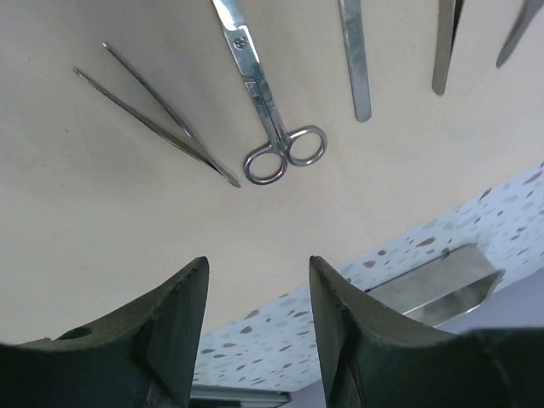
The scissors @ (268,111) lie at roughly 0.171 m from the camera.
The camera sees the surface at (513,74) at a depth of 0.209 m.
The scene depth at the surface at (439,211) is 0.312 m.
